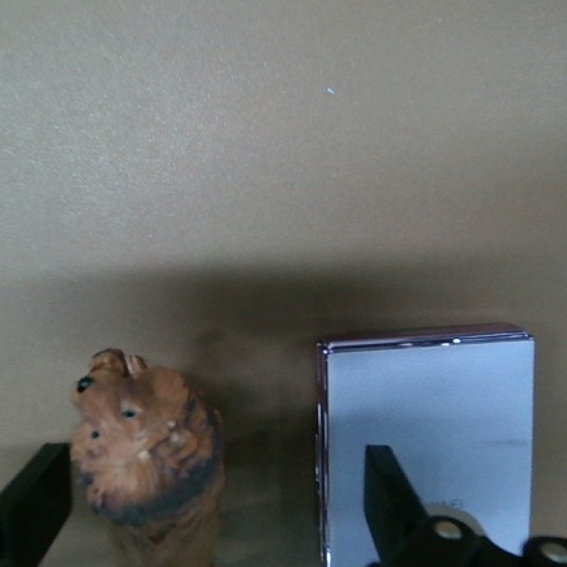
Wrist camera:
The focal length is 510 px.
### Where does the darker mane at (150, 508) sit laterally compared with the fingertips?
0.5 inches to the left

